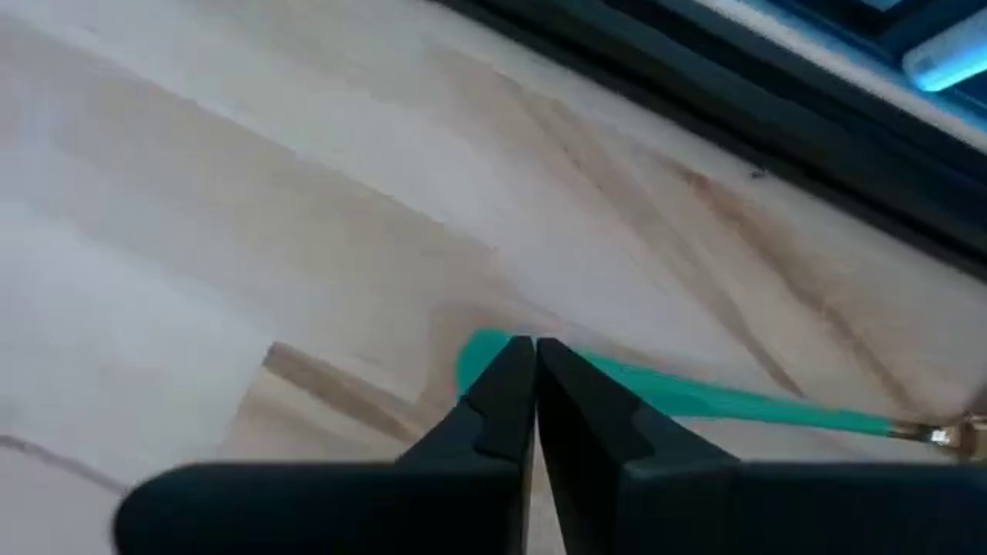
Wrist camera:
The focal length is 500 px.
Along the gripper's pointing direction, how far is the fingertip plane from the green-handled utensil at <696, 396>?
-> 19 mm
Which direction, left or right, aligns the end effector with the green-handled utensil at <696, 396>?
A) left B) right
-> B
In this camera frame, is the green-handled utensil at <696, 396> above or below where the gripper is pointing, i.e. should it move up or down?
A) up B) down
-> B
